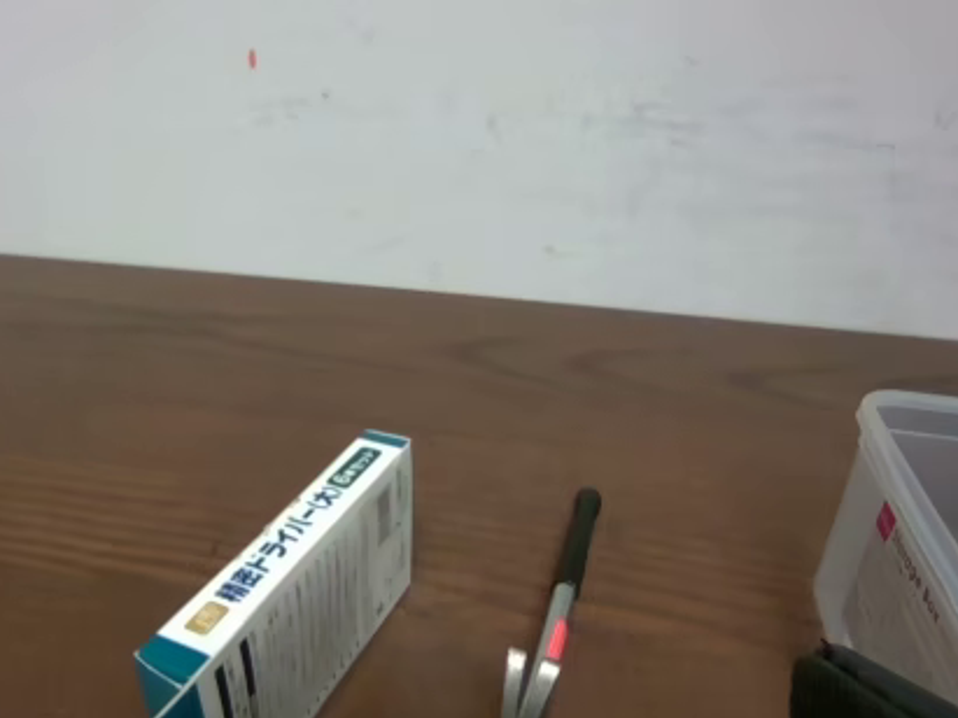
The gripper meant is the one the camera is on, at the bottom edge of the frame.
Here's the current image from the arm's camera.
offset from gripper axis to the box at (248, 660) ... Left 49 mm, down 92 mm.
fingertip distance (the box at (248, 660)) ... 145 mm.
